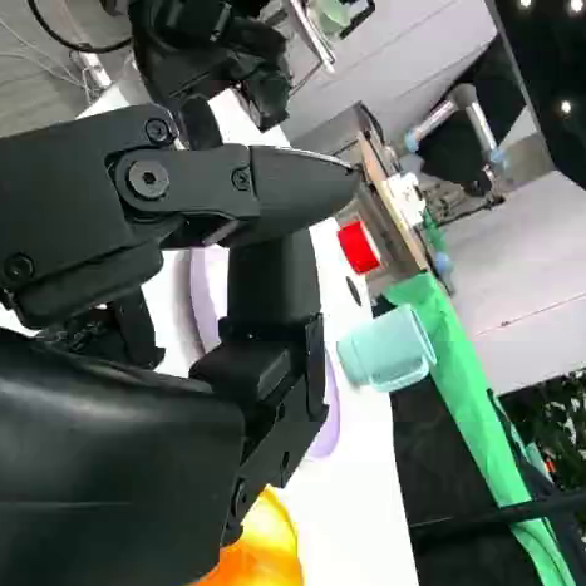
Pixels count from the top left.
A grasp on the mug requires a jaw opening of about 4 inches.
Relative to the camera, the mug sits at a depth of 22 inches.
